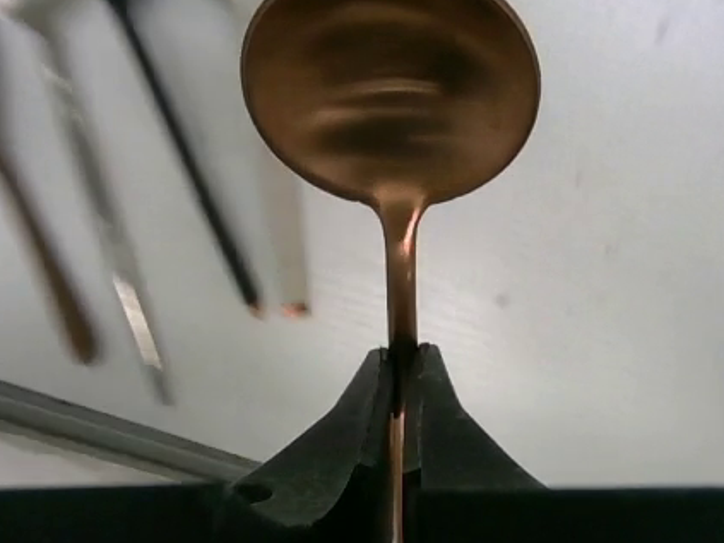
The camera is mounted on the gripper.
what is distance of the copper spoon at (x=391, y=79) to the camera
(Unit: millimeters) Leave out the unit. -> 128
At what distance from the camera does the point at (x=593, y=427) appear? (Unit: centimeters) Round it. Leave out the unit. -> 31
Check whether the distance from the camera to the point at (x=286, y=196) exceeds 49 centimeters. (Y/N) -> N
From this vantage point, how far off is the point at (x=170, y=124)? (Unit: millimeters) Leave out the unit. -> 278
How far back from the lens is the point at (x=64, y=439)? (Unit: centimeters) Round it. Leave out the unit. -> 33
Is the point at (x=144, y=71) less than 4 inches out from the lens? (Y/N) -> N
